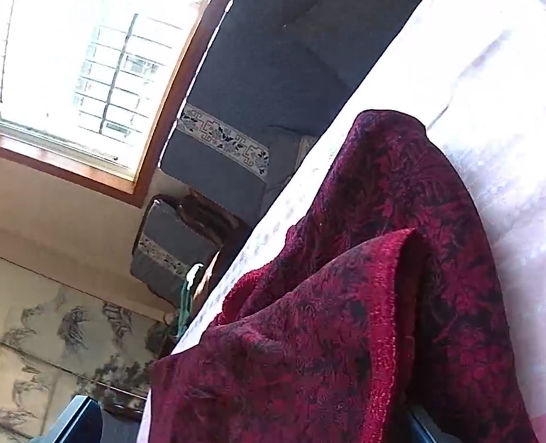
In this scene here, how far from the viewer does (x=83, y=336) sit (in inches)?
73.14

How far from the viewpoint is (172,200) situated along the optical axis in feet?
5.362

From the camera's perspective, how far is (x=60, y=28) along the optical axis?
4.407 ft

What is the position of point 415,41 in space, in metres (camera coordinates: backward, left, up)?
(-0.256, -0.117, 0.155)

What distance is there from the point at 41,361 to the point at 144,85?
1643 millimetres

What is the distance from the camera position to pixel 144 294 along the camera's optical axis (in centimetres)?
214.6

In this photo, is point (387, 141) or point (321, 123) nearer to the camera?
point (387, 141)

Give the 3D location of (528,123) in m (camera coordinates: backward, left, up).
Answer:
(-0.121, -0.107, 0.048)

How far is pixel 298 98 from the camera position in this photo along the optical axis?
1091 millimetres

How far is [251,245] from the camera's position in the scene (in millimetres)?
445

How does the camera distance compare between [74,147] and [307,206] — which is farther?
[74,147]

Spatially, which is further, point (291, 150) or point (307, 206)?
point (291, 150)

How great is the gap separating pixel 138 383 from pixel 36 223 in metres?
1.181

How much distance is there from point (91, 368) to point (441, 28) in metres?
2.209

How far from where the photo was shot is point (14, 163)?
5.214 feet

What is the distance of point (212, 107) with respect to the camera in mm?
1210

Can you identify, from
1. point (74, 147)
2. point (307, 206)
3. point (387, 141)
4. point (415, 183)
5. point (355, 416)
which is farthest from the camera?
point (74, 147)

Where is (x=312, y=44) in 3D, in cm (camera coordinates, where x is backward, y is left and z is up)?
(-91.4, -11.5, 49.8)

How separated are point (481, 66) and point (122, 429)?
1.829 metres

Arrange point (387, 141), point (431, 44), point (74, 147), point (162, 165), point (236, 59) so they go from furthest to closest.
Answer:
point (74, 147) → point (162, 165) → point (236, 59) → point (431, 44) → point (387, 141)

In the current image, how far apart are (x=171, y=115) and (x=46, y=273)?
1335 millimetres

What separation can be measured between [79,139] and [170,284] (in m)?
0.973

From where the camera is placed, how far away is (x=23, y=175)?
64.59 inches
